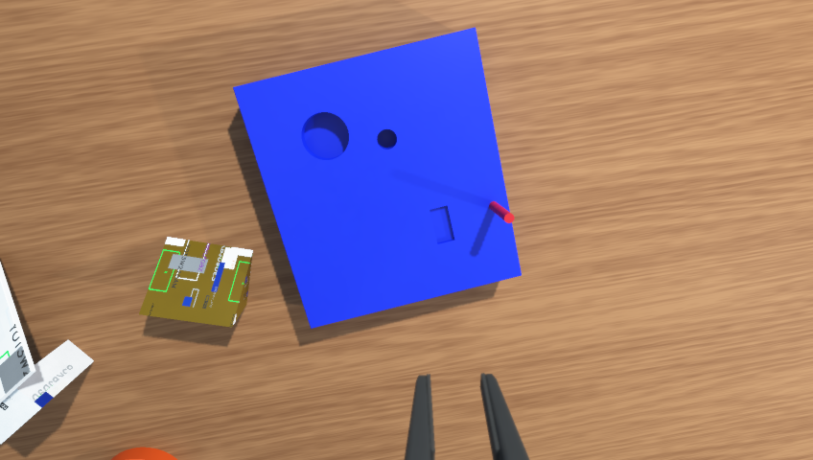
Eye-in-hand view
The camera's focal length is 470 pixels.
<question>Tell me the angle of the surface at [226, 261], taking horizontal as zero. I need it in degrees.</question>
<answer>Approximately 41 degrees.</answer>
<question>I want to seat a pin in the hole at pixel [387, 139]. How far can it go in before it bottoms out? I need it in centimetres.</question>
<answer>Approximately 2.1 centimetres.</answer>
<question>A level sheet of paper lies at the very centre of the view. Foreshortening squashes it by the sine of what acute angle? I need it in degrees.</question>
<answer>Approximately 75 degrees.</answer>
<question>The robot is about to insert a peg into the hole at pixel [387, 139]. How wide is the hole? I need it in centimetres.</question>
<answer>Approximately 1.6 centimetres.</answer>
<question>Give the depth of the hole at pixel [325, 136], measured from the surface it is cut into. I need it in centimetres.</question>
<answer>Approximately 1.7 centimetres.</answer>
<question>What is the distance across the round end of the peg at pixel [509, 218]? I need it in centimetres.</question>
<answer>Approximately 0.8 centimetres.</answer>
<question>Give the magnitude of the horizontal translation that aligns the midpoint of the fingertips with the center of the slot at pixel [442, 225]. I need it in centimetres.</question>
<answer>Approximately 5.3 centimetres.</answer>
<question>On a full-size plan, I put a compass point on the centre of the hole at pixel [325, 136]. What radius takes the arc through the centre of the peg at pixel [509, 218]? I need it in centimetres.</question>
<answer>Approximately 15.3 centimetres.</answer>
